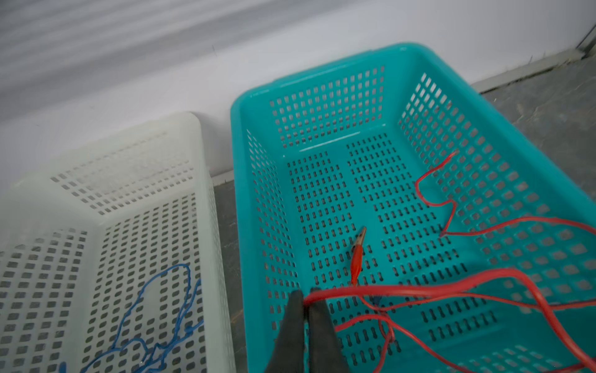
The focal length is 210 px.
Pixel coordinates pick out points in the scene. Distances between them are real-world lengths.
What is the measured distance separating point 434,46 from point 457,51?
0.051 m

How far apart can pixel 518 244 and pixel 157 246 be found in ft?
1.387

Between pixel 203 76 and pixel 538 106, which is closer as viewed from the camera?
pixel 203 76

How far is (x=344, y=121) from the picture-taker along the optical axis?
1.075 ft

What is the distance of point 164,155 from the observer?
30.2 cm

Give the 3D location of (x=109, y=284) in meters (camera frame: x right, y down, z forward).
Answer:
(-0.263, 0.129, 0.285)

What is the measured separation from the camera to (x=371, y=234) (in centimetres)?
26.5

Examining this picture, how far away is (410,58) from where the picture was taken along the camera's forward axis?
0.273m

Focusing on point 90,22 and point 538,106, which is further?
point 538,106

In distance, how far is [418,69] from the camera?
0.883ft

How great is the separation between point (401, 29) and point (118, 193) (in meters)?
0.466

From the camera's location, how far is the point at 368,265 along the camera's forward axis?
24.9cm

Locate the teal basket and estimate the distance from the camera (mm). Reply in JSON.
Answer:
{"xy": [238, 162], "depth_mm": 220}

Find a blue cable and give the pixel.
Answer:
[154,307]

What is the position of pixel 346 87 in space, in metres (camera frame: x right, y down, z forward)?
(0.063, -0.127, 0.298)

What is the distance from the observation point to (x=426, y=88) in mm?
262

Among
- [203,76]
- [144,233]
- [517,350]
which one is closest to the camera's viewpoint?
[517,350]

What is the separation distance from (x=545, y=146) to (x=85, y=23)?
55.5cm

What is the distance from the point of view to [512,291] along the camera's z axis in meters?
0.200
